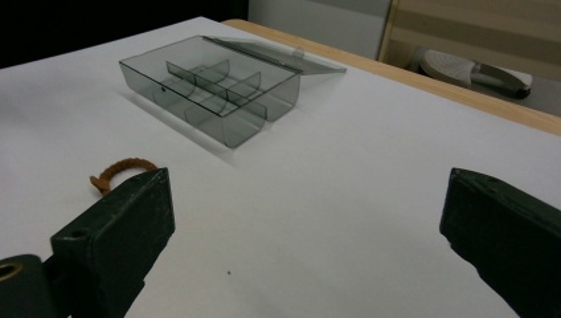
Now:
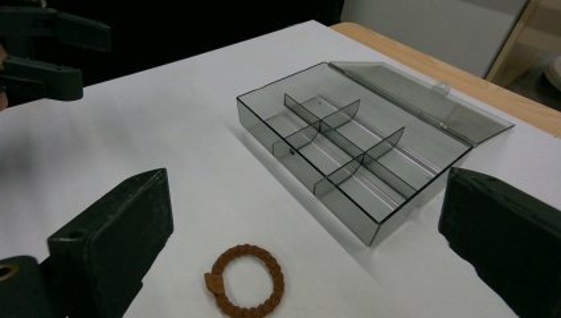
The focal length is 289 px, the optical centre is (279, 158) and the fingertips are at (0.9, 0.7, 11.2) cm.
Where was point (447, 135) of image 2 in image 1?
[284, 69]
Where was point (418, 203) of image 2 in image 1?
[269, 119]
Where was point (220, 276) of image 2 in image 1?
[107, 182]
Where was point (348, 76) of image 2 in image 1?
[217, 42]
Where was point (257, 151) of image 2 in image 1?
[145, 106]
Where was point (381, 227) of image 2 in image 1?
[225, 120]
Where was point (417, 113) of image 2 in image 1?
[265, 59]
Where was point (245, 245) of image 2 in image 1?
[130, 159]
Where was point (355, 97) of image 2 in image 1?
[225, 58]
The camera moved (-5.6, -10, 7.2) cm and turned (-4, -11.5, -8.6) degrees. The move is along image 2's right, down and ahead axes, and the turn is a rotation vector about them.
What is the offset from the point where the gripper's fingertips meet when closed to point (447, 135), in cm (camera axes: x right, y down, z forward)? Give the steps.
In image 1: (284, 69)
Lens distortion: small
Without the rotation = (284, 69) rotated by (4, 11.5, 8.6) degrees = (359, 50)
Disparity in x = 359 - 447 = -88 px
Pixels from centre = 359 - 279 = 80 px
Depth = (focal length × move right - pixels from centre × move ahead) / disparity = (289 × (-5.6) - 80 × 7.2) / (-88) = (-1618.4 - 576) / (-88) = -2194.4 / (-88) = 24.9 cm
Right of the camera ≈ 14.6 cm
Down from the camera ≈ -2.0 cm
Offset = (right, down, depth) - fingertips = (14.6, -2.0, 24.9) - (0.9, 0.7, 11.2) = (13.7, -2.7, 13.7) cm
Would the fingertips close on that exact spot? no
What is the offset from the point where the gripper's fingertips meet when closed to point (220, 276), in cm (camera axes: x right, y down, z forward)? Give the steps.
In image 1: (107, 182)
Lens distortion: small
Without the rotation = (107, 182) rotated by (4, 11.5, 8.6) degrees = (178, 141)
Disparity in y = 141 - 276 = -135 px
Pixels from centre = 141 - 158 = -17 px
Depth = (focal length × move down - pixels from centre × move ahead) / disparity = (289 × (-10) - (-17) × 7.2) / (-135) = (-2890 - (-122.4)) / (-135) = -2767.6 / (-135) = 20.5 cm
Right of the camera = (x - centre x) × depth / focal length = (220 - 279) × 20.5 / 289 = -4.2 cm
Down from the camera = (y - centre y) × depth / focal length = (276 - 158) × 20.5 / 289 = 8.4 cm
Offset = (right, down, depth) - fingertips = (-4.2, 8.4, 20.5) - (0.9, 0.7, 11.2) = (-5.1, 7.7, 9.3) cm
Would the fingertips close on that exact spot? no
